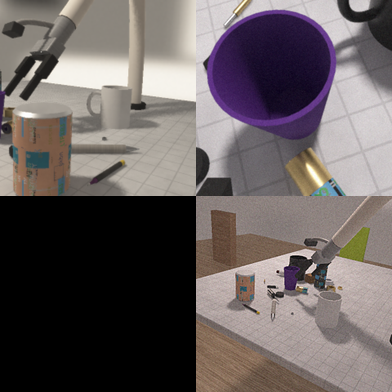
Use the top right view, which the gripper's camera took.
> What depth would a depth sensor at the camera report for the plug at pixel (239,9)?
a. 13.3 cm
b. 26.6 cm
b
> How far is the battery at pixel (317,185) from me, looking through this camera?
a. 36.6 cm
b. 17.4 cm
b
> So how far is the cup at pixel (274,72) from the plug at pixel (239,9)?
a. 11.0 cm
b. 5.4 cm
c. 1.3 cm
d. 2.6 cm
a
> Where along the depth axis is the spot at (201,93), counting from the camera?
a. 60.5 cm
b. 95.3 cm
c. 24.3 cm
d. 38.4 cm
c
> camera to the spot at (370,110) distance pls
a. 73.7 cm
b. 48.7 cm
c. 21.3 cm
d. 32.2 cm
c
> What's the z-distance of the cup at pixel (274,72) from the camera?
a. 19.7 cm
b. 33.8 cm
a
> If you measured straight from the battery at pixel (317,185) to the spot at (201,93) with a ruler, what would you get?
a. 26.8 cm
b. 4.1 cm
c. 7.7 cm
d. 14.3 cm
d
